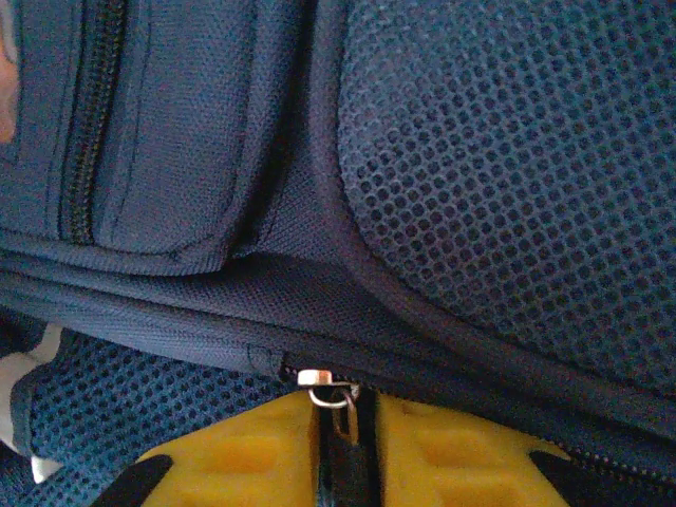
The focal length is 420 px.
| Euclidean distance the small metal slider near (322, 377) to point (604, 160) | 6.4 centimeters. |
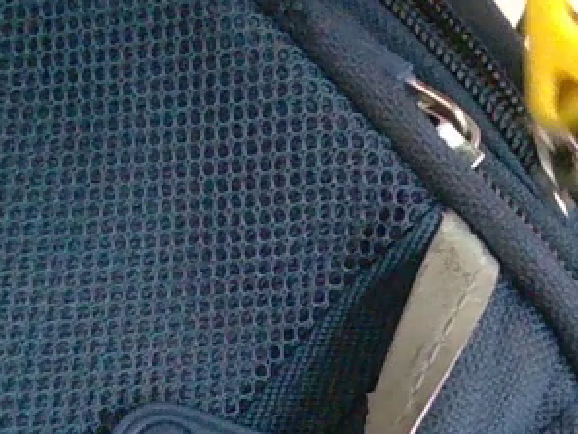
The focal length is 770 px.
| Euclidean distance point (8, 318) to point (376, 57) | 5.5 centimeters. |
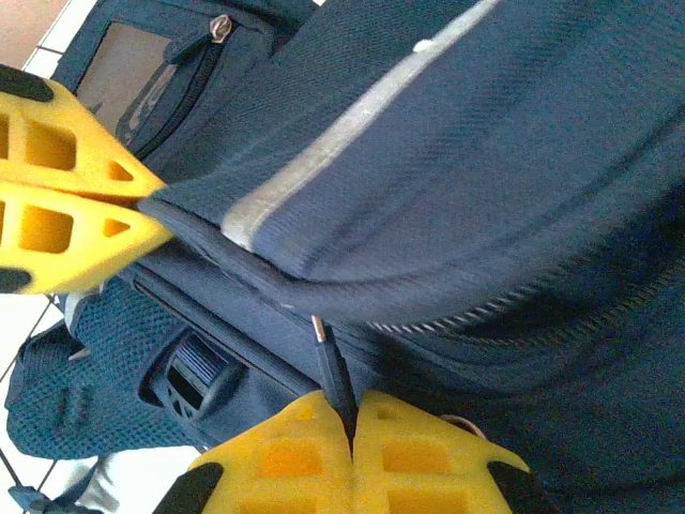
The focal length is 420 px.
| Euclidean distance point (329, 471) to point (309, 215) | 4.1 centimeters. |
